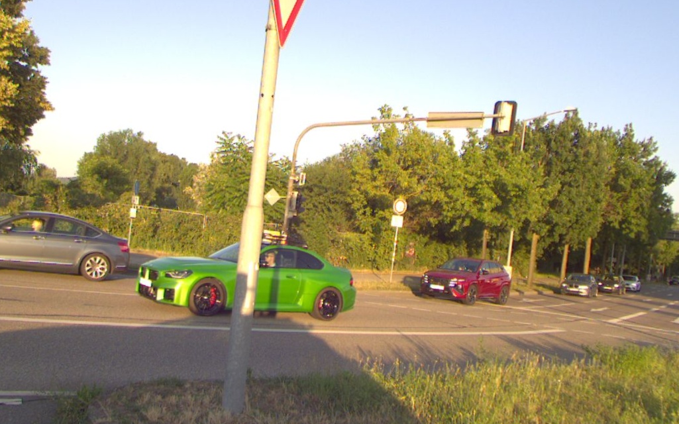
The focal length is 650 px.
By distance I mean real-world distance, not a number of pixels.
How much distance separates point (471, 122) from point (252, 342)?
1257cm

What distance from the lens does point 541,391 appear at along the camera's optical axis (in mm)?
6866

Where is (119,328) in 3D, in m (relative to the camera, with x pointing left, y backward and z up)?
(3.10, -8.91, -1.58)

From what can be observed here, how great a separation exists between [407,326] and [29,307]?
301 inches

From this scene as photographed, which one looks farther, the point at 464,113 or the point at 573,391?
the point at 464,113

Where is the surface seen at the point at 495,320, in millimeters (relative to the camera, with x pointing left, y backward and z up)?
(-4225, -18315, -2875)

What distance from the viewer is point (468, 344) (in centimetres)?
1224

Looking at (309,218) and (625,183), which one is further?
(625,183)

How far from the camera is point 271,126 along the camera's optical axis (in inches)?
190

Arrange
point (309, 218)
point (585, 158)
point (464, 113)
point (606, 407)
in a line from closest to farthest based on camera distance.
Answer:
point (606, 407) < point (464, 113) < point (309, 218) < point (585, 158)

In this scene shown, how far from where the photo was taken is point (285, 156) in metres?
33.6

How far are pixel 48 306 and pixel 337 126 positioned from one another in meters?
13.2

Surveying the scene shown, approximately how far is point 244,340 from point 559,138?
35484 mm

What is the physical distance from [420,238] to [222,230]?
1496 centimetres

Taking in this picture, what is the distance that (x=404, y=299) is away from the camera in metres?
23.1

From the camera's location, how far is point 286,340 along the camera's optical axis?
9.79 meters

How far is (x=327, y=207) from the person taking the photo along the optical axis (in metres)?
32.9

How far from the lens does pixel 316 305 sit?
13.0 metres

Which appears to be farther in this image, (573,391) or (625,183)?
(625,183)

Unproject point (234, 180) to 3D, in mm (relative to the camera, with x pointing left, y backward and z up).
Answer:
(5289, -32254, 1500)

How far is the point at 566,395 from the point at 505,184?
30.5 meters

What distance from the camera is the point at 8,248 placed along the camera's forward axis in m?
13.9

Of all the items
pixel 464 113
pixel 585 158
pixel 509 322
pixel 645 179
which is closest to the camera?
pixel 509 322
